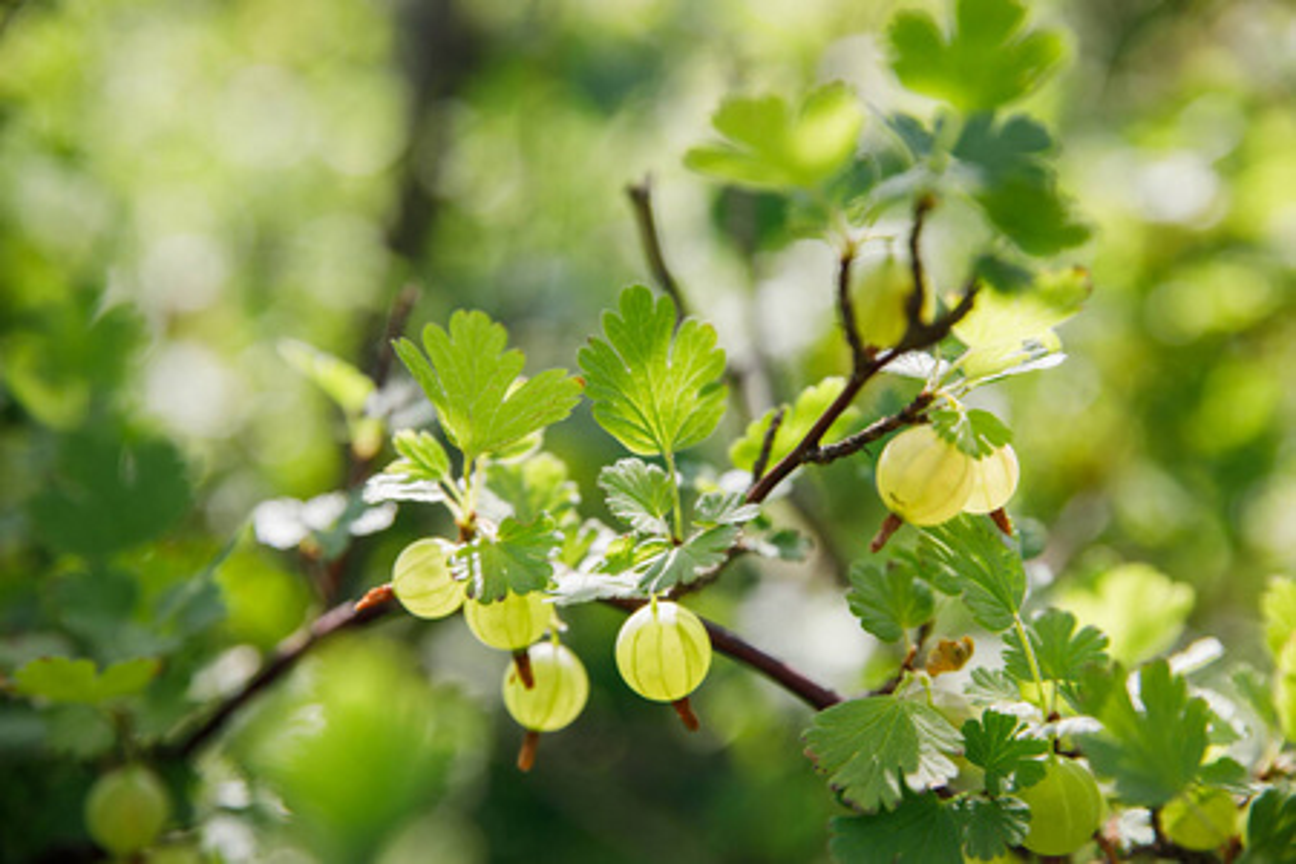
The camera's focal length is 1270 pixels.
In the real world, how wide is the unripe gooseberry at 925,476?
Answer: 0.015 m
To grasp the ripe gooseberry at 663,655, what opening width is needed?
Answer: 0.015 m
